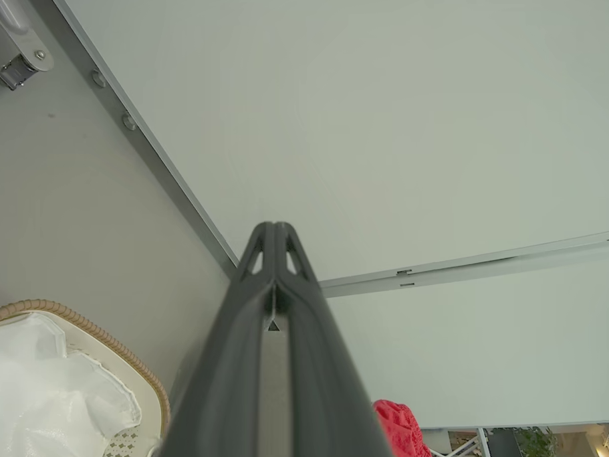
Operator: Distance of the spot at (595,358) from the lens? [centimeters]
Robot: 98.3 centimeters.
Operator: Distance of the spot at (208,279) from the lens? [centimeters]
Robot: 86.8 centimeters.
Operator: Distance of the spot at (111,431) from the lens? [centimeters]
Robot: 43.1 centimeters.
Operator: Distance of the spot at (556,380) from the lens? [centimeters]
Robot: 105.9 centimeters.
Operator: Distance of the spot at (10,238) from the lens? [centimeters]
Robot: 42.4 centimeters.
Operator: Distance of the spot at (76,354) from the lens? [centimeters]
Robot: 36.2 centimeters.
